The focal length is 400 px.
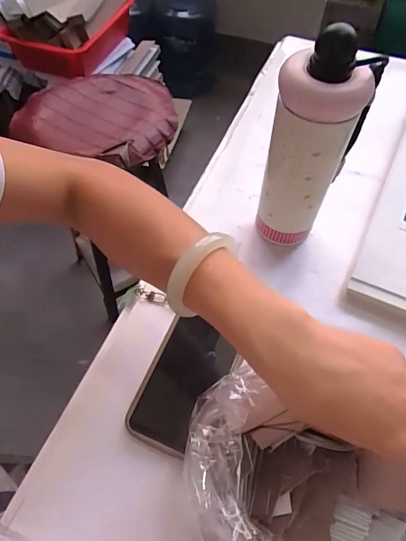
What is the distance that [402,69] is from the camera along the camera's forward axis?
2.376ft

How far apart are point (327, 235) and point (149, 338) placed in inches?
9.96

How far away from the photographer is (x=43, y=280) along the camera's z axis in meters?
1.404

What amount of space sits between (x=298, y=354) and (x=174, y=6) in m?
1.806

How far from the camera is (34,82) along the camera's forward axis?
1348 mm

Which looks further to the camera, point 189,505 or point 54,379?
point 54,379

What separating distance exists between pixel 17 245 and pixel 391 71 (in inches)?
48.98

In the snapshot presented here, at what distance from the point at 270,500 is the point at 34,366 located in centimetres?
113.2

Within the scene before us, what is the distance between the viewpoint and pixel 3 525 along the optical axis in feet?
1.075

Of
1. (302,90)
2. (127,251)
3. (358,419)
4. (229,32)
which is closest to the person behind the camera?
(358,419)

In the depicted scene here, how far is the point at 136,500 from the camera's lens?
1.155 feet

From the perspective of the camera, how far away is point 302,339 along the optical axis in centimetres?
23.9

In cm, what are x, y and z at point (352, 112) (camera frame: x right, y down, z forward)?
(12.6, -13.4, 33.9)

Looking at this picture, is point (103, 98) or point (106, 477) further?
point (103, 98)

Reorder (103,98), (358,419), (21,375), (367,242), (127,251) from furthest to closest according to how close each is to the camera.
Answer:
(21,375)
(103,98)
(367,242)
(127,251)
(358,419)

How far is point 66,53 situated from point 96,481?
48.86 inches

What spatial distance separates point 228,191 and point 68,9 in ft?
3.088

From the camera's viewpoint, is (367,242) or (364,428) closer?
(364,428)

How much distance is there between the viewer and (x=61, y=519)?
0.338 m

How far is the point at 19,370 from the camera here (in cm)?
125.6

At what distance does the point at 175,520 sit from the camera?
0.340 m

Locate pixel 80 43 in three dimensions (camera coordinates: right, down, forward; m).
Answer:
(-0.370, -0.684, 1.206)

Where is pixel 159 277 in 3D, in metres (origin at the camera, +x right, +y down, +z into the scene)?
(-0.032, 0.005, 0.294)
